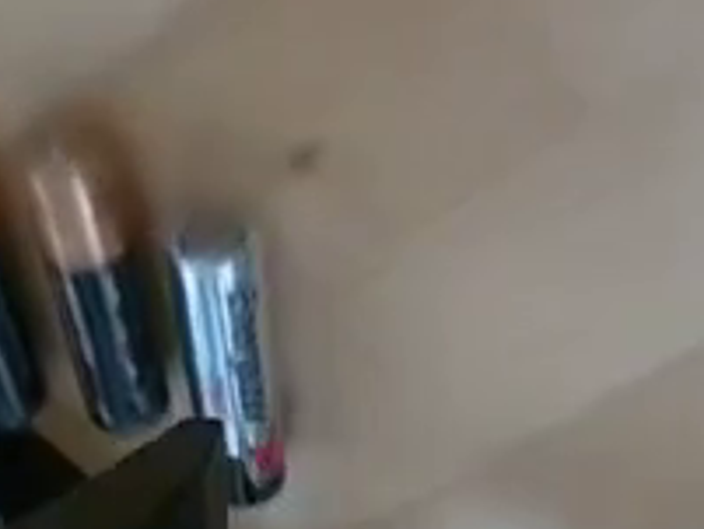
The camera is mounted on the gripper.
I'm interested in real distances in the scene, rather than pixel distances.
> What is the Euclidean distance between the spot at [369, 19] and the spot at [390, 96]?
Best guess: 12 mm.
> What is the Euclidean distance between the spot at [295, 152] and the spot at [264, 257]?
Best guess: 20 mm.
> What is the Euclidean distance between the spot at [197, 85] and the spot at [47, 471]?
Best guess: 76 mm.
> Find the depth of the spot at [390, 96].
The depth is 164 mm.
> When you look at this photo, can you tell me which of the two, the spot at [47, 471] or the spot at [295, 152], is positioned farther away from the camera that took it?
Looks like the spot at [47, 471].
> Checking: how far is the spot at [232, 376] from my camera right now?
The depth is 178 mm.
